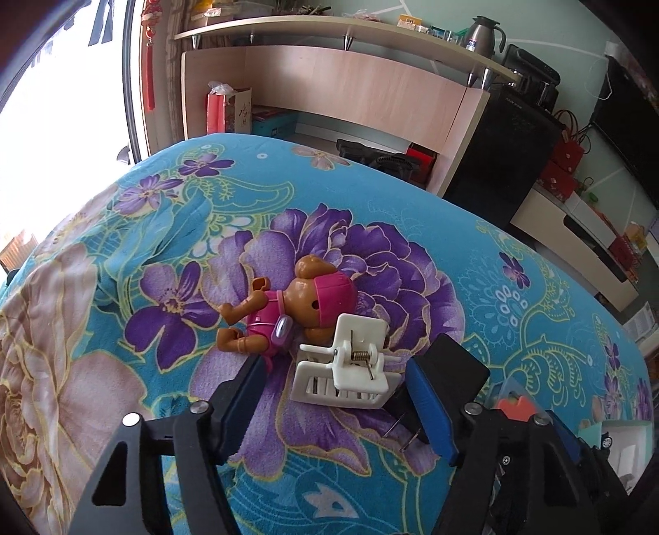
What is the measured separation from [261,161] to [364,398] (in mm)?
268

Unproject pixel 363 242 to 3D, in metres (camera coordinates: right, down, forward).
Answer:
(0.024, -0.040, 0.205)

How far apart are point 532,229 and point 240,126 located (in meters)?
1.541

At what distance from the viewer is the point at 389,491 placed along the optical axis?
100 millimetres

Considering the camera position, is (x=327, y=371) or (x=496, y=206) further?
(x=496, y=206)

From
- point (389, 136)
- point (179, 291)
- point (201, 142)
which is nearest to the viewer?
point (179, 291)

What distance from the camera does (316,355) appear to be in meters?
0.114

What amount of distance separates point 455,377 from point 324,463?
0.271ft

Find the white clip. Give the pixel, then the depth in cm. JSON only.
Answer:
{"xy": [344, 366], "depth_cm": 10.1}

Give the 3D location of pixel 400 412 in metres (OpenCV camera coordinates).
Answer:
(0.036, 0.066, 0.121)

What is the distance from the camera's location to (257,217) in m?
0.200

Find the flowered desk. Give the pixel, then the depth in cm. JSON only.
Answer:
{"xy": [124, 329], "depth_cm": 11.8}

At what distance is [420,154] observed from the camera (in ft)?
3.620

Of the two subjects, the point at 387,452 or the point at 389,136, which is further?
the point at 389,136

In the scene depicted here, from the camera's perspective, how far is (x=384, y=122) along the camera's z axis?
1.042 metres

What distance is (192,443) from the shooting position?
5.3 cm

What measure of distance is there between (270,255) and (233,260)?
27mm

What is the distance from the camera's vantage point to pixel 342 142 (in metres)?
1.052

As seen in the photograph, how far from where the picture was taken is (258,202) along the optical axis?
213mm
